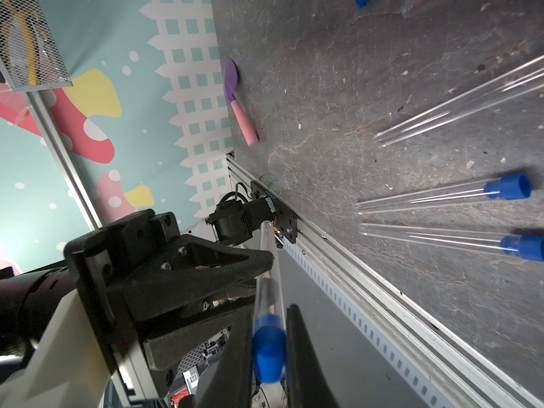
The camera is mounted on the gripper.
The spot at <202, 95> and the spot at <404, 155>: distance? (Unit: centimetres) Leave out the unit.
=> 61
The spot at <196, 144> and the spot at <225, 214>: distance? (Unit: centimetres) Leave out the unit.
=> 33
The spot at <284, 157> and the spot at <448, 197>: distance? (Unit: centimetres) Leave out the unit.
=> 28
